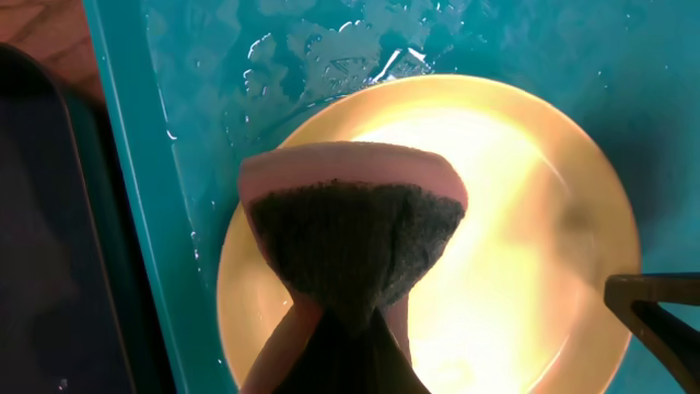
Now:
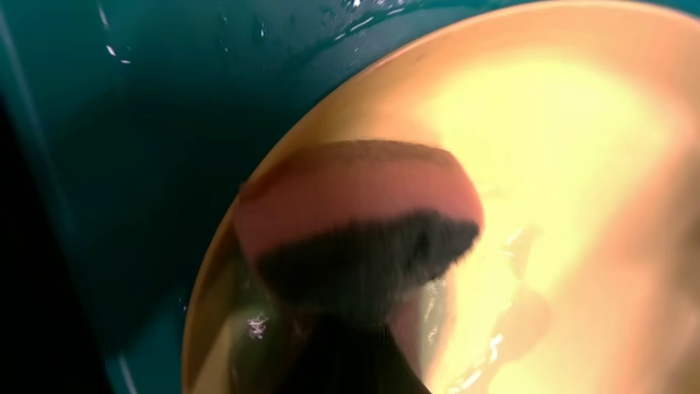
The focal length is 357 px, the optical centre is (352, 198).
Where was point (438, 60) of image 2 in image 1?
[347, 127]
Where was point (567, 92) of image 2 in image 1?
[430, 140]
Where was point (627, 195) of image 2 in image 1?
[486, 202]
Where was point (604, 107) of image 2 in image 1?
[456, 148]
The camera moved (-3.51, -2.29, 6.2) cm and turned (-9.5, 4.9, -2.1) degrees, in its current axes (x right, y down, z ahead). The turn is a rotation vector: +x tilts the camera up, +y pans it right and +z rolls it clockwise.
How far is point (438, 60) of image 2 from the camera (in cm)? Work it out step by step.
Same point in image 1: (347, 127)
Lens distortion: small
Corrected for the turn = (347, 127) rotated by (9.5, -4.9, 2.1) degrees = (319, 62)
Parallax in x = 319 - 438 = -119 px
Pixels from centre = 319 - 352 = -33 px
Depth = (focal length × move right - pixels from centre × move ahead) / parallax = (357 × (-3.51) - (-33) × 6.2) / (-119) = (-1253.07 - (-204.6)) / (-119) = -1048.47 / (-119) = 8.8 cm
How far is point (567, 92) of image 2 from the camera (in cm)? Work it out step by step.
Same point in image 1: (430, 140)
Lens distortion: small
Corrected for the turn = (430, 140) rotated by (9.5, -4.9, 2.1) degrees = (404, 81)
Parallax in x = 404 - 567 = -163 px
Pixels from centre = 404 - 352 = 52 px
Depth = (focal length × move right - pixels from centre × move ahead) / parallax = (357 × (-3.51) - 52 × 6.2) / (-163) = (-1253.07 - 322.4) / (-163) = -1575.47 / (-163) = 9.7 cm
